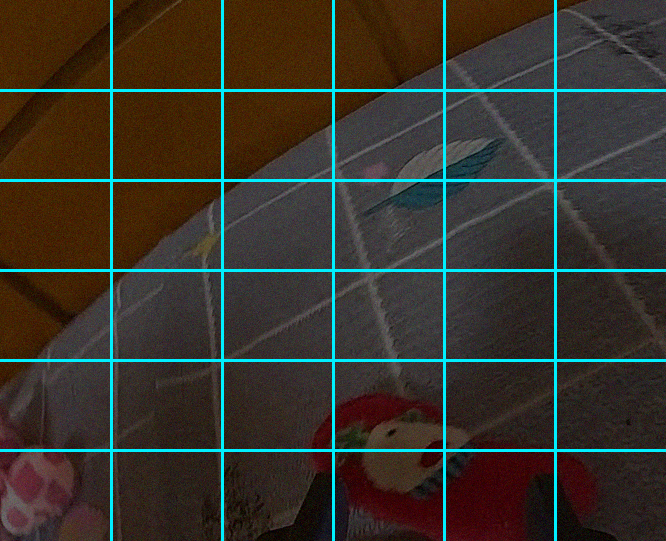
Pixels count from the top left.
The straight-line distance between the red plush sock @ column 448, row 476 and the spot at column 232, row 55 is 34.0 centimeters.
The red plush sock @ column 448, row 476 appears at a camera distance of 15.5 centimeters.
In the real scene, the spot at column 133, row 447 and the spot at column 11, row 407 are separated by 23.9 centimeters, point to point.
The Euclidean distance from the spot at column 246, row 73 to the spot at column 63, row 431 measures 30.5 centimeters.
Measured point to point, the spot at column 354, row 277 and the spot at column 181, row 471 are 14.3 centimeters apart.
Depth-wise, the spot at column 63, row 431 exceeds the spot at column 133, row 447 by 5.6 centimeters.
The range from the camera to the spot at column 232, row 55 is 37.6 centimeters.
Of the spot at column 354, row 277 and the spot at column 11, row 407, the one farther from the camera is the spot at column 11, row 407.
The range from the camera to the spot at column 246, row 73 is 38.8 centimeters.
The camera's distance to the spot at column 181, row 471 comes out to 26.7 centimeters.
